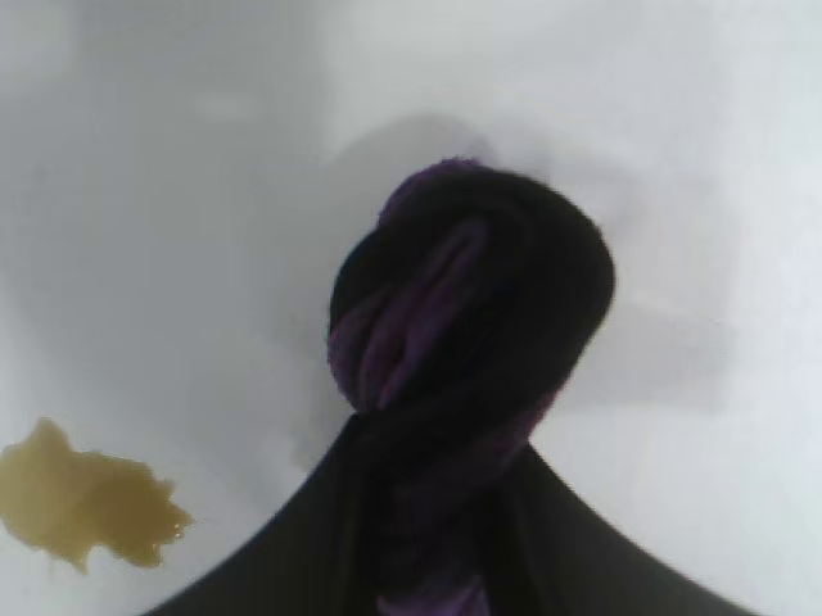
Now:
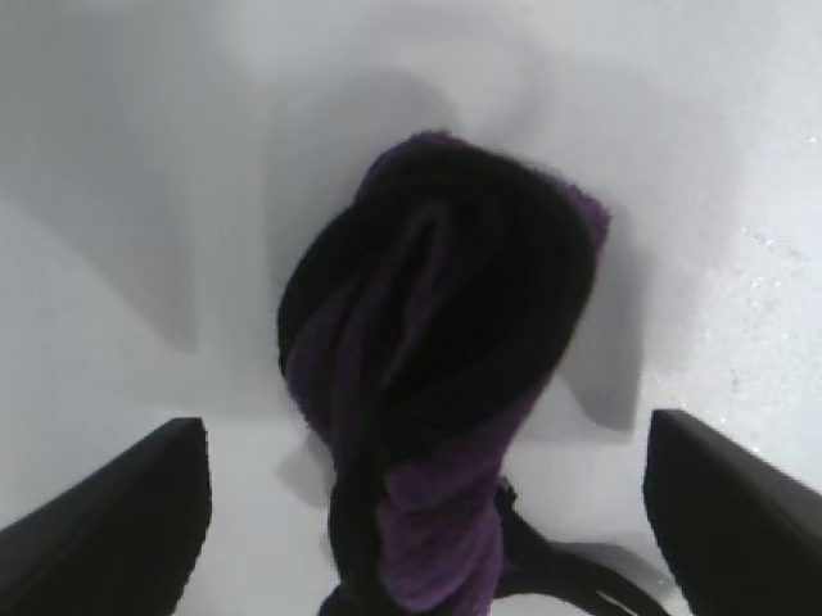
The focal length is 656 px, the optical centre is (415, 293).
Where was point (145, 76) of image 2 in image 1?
out of view
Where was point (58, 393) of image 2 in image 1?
out of view
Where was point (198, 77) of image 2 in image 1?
out of view
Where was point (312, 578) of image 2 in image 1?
out of view
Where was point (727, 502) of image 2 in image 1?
on the gripper
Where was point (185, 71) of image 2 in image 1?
out of view
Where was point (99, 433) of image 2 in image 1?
out of view
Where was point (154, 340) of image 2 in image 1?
out of view
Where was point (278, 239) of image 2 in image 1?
out of view
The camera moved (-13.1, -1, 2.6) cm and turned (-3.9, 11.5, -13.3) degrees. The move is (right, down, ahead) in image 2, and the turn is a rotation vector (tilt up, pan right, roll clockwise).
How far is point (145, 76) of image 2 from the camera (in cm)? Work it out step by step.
Match in image 1: out of view, so can't triangulate
Depth by eye ≈ 12.8 cm
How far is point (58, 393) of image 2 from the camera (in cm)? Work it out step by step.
Match in image 1: out of view, so can't triangulate
Depth by eye ≈ 15.7 cm
